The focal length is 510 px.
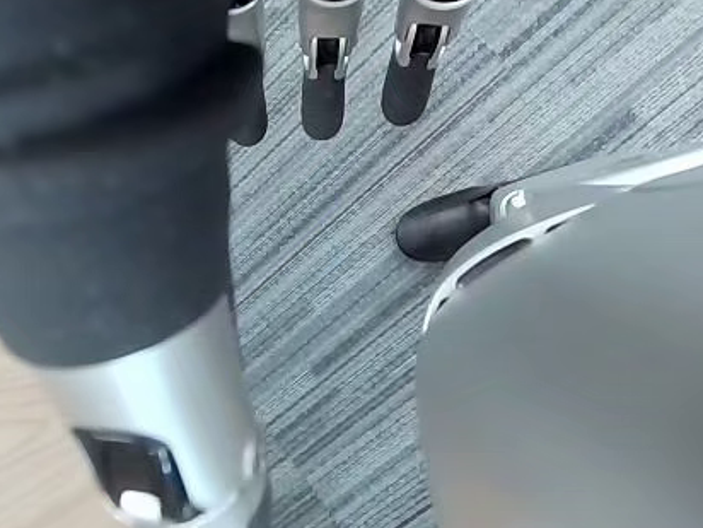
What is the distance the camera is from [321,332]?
60.9cm

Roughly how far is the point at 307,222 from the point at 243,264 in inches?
3.72

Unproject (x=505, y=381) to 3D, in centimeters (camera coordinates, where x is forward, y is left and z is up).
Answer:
(16.1, -4.4, -3.4)

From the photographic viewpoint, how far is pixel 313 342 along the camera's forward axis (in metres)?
0.610

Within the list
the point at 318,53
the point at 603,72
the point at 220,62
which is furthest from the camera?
the point at 603,72

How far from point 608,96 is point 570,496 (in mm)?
537

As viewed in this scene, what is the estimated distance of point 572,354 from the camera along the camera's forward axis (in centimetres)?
15.9

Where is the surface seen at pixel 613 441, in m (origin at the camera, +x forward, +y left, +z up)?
(0.129, -0.058, -0.040)

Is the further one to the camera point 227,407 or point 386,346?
point 386,346

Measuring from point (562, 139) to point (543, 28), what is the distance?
117 mm

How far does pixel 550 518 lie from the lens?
12.3cm

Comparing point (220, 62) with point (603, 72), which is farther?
point (603, 72)

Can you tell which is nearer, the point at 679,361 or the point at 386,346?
the point at 679,361

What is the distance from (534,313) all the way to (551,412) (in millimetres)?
46

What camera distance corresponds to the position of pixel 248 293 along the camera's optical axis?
0.617 meters

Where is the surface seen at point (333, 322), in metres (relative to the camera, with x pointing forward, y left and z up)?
(0.607, 0.023, -0.067)

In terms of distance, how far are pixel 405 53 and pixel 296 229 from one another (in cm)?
43.7

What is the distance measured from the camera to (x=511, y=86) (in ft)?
1.893

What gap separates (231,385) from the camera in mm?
63

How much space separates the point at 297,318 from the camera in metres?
0.611

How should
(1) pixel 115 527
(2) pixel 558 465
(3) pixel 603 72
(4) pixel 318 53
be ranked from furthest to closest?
(3) pixel 603 72 → (1) pixel 115 527 → (4) pixel 318 53 → (2) pixel 558 465

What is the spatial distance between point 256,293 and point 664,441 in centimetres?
52.3

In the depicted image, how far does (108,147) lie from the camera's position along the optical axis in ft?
0.129
